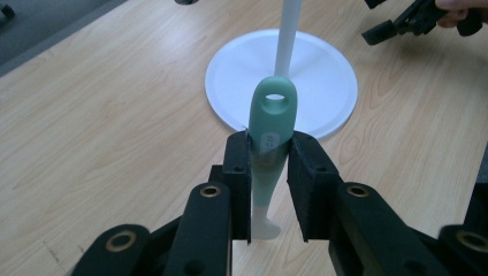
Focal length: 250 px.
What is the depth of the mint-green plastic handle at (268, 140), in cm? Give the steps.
Real size ≈ 1.5 cm
Endpoints: (251, 139), (288, 143)
Size in the image = √((288 - 251)² + (143 - 139)²) = 37 px
Distance = focal length × real size / size in the image = 250 × 1.5 / 37 = 10.1 cm
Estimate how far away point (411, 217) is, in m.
0.260
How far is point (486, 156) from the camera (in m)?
0.310
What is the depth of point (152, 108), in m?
0.337
